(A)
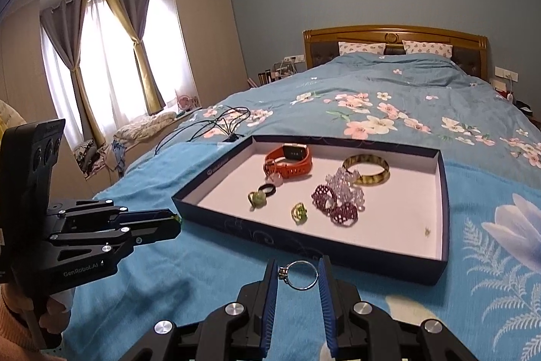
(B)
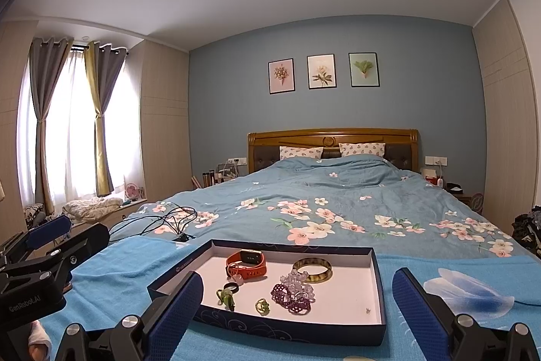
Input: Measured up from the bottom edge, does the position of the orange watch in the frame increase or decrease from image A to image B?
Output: decrease
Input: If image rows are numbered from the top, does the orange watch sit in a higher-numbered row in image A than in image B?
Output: no
